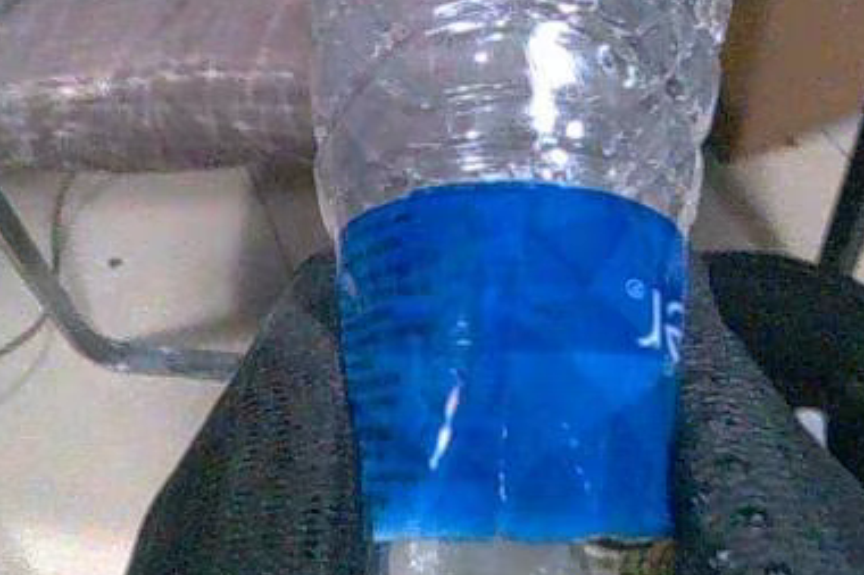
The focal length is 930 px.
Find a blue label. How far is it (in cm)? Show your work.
Location: (512, 312)
Endpoints: (511, 182), (511, 537)
Apparent span = 537 - 182 = 355 px
True span ≈ 2.5 cm
Depth = focal length × true span / apparent span = 930 × 2.5 / 355 = 6.5 cm
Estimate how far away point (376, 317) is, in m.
0.070
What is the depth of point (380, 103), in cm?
7.8
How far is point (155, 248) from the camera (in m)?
0.952
